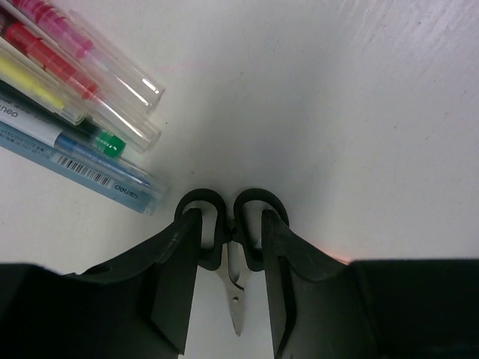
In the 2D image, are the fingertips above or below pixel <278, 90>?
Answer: below
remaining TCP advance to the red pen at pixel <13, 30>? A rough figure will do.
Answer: 0.03 m
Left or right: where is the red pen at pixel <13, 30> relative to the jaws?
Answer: left
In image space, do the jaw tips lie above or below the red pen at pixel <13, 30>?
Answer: below
